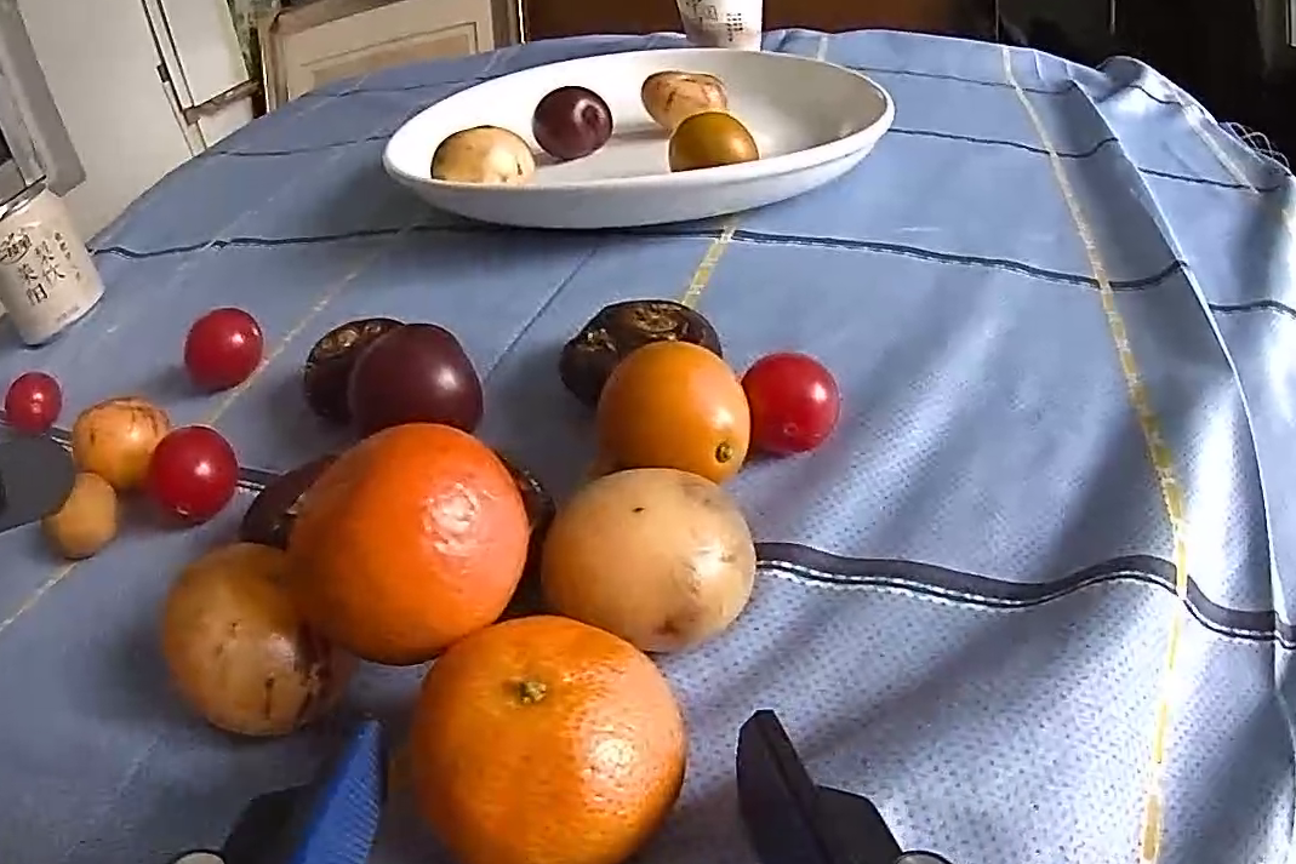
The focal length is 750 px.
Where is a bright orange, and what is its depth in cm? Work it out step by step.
Pixel: (671, 404)
Edges: (602, 398), (750, 418)
Apparent span = √((750 - 602)² + (418 - 398)²) = 149 px
True span ≈ 3.5 cm
Depth = focal length × true span / apparent span = 750 × 3.5 / 149 = 17.6 cm
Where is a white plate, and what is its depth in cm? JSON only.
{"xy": [812, 119], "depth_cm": 34.3}
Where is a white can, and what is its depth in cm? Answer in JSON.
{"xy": [45, 278], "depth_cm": 34.3}
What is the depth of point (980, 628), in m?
0.143
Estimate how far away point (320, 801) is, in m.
0.089
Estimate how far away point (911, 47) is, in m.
0.468
